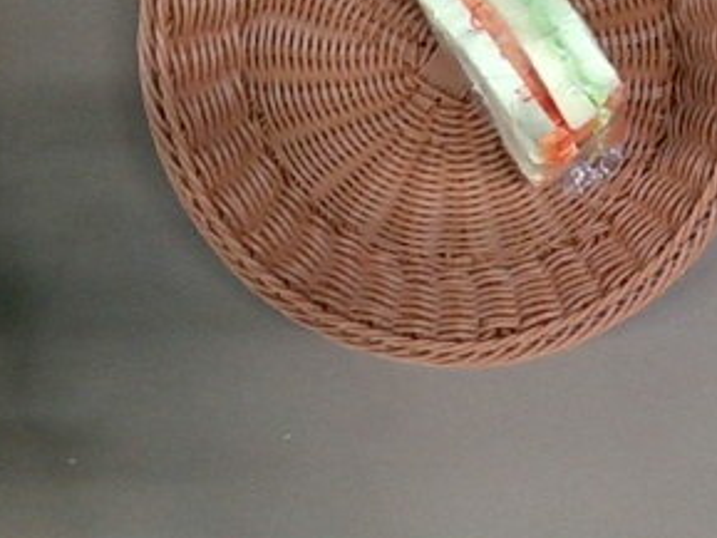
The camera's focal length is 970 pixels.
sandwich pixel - [509, 28]
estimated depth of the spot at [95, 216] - 558 mm
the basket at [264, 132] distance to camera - 516 mm
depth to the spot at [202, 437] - 595 mm
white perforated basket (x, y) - not in the image
